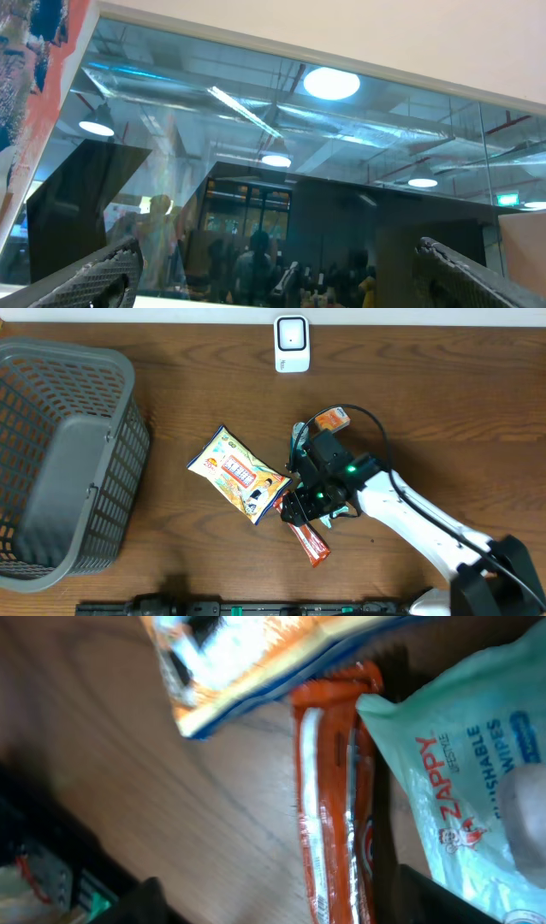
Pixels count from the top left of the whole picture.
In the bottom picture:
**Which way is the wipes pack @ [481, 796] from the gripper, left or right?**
right

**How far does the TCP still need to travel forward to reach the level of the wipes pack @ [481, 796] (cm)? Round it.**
about 2 cm

